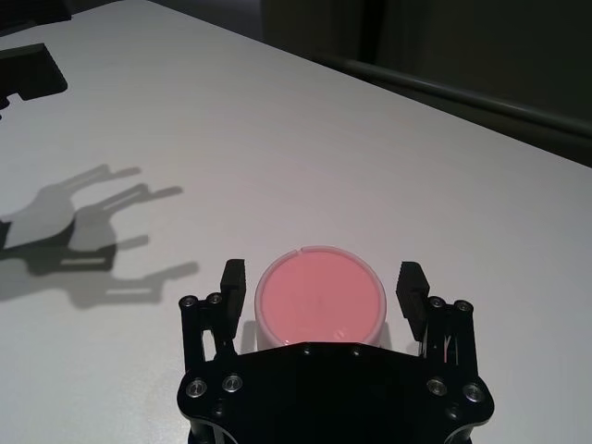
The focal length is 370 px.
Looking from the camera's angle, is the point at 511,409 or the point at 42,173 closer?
the point at 511,409

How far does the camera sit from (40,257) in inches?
10.32

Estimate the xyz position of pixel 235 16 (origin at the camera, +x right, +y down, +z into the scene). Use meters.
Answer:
(-0.096, -0.322, 0.555)

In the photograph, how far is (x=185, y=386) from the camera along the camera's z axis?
0.104 metres

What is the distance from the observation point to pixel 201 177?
1.035 feet

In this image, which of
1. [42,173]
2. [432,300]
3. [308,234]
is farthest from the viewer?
[42,173]

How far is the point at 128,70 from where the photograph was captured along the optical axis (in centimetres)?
44.1

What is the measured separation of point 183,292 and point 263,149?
157 millimetres

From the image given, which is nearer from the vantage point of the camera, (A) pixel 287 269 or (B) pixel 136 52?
(A) pixel 287 269

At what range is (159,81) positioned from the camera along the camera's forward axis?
42.3cm

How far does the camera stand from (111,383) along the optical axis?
20.5 centimetres

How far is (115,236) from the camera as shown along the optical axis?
0.899 feet

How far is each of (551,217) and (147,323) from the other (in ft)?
0.995

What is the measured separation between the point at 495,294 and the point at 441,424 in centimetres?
16.6

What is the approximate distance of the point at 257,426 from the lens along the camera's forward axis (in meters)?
0.094

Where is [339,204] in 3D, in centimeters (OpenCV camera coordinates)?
(3.3, -1.7, 29.2)

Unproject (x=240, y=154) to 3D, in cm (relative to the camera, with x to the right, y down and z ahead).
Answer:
(-5.3, -6.5, 33.5)

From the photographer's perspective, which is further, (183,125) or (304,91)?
(304,91)

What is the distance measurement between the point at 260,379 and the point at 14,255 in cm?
25.1

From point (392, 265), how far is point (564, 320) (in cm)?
11.0

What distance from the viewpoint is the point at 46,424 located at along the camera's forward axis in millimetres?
192

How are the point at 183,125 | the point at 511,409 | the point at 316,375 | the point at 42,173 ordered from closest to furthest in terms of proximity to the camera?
the point at 316,375, the point at 511,409, the point at 42,173, the point at 183,125

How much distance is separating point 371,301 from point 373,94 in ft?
1.012
